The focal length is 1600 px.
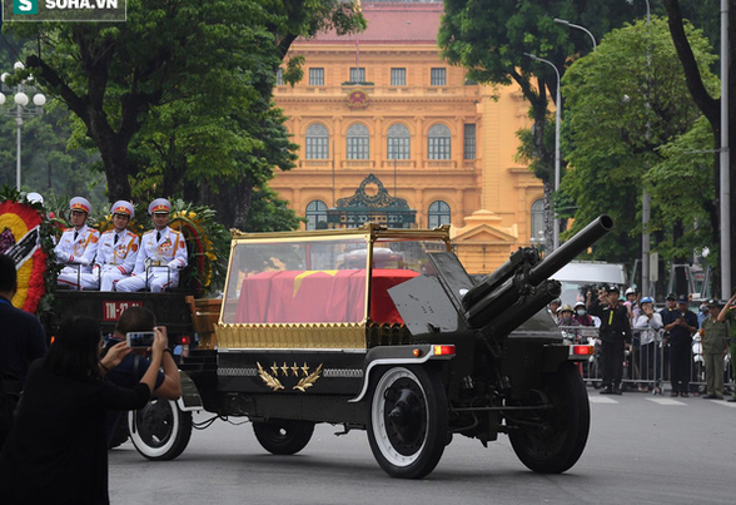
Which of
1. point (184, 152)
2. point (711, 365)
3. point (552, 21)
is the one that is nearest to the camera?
point (711, 365)

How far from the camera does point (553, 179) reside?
65414 mm

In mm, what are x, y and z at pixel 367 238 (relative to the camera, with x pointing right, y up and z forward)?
(-5, 115, 13313)

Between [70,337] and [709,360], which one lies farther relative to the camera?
[709,360]

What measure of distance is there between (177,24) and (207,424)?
17.0 m

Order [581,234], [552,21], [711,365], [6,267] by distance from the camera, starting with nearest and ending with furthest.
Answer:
[6,267] < [581,234] < [711,365] < [552,21]

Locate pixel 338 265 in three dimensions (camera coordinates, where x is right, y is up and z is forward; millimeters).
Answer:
(-250, -106, 13566)

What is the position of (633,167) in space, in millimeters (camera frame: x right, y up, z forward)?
(7196, 2302, 43108)

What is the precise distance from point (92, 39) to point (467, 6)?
32734 millimetres

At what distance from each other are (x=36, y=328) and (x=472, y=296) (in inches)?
207

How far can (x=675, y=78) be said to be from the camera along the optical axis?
43176 millimetres

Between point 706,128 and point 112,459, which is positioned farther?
point 706,128

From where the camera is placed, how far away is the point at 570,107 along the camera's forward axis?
48.3m

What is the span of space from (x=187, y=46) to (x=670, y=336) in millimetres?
11134

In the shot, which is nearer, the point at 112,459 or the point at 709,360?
the point at 112,459

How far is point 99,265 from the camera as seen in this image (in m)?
15.9

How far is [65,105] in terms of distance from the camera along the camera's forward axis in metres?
34.4

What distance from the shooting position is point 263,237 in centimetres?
1424

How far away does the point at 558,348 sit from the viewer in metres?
13.0

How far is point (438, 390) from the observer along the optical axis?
40.0 feet

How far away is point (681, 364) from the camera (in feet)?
90.9

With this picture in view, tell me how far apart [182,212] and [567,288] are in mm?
28661

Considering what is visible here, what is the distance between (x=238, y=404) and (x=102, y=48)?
59.9 feet
